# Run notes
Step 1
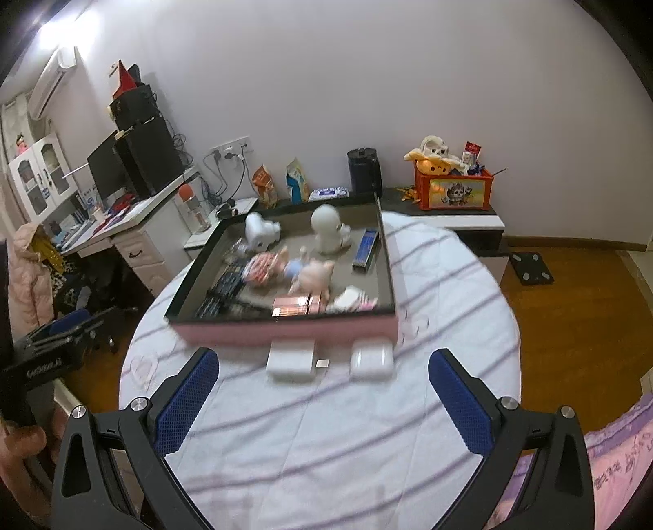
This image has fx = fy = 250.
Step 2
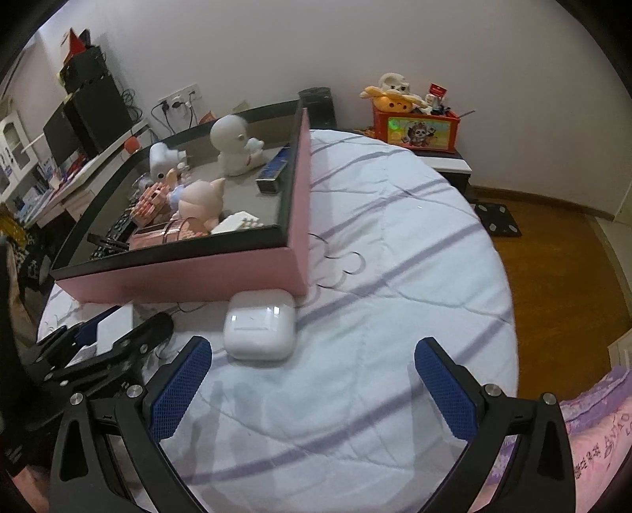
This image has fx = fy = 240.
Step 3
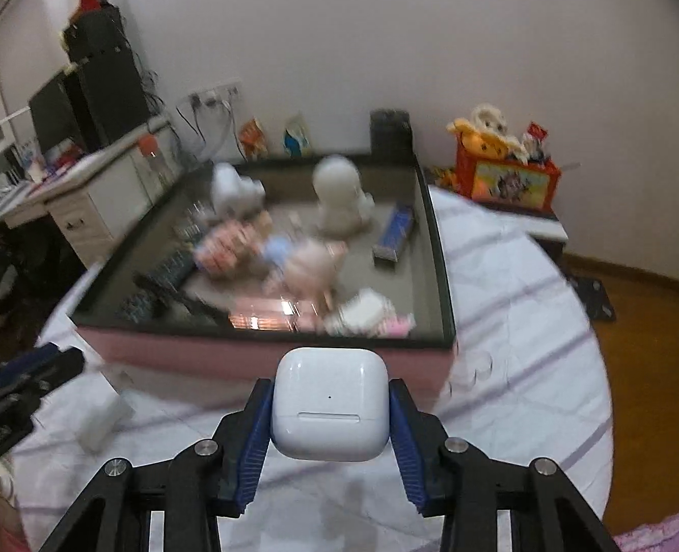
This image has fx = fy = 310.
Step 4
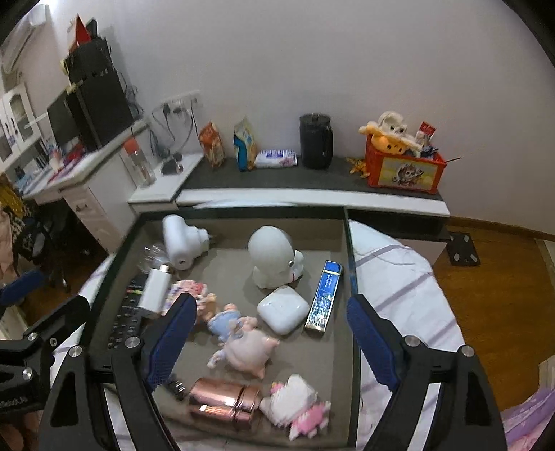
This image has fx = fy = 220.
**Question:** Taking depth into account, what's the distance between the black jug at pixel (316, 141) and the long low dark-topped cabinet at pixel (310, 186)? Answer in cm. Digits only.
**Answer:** 18.7

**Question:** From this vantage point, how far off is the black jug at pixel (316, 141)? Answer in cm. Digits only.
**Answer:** 84.3

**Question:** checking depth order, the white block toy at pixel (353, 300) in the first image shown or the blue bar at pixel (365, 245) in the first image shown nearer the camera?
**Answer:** white block toy

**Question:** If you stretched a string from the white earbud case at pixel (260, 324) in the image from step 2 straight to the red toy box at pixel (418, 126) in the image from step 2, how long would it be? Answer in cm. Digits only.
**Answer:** 91.2

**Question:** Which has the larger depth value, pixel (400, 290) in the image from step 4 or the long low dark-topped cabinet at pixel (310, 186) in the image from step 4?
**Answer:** long low dark-topped cabinet at pixel (310, 186) in the image from step 4

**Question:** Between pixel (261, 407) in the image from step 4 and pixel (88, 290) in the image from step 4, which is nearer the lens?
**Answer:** pixel (261, 407) in the image from step 4

